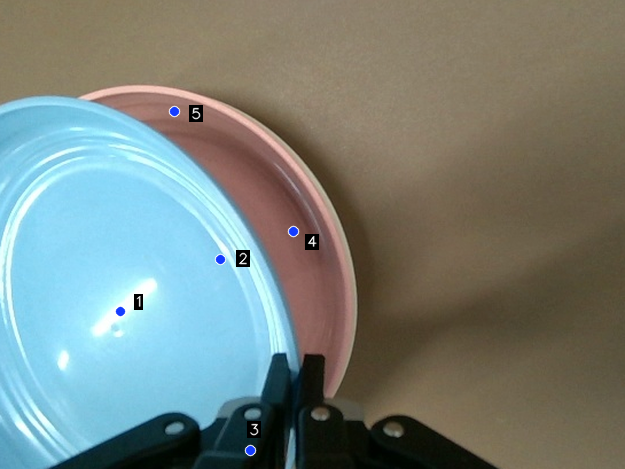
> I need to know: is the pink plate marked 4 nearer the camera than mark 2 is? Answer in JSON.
{"value": false}
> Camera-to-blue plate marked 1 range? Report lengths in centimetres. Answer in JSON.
{"value_cm": 19.7}
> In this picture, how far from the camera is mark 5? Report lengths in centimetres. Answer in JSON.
{"value_cm": 22.0}
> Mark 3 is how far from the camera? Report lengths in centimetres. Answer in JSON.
{"value_cm": 10.4}
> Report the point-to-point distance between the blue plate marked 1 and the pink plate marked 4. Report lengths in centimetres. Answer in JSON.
{"value_cm": 8.6}
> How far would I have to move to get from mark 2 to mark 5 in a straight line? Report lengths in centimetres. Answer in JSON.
{"value_cm": 8.8}
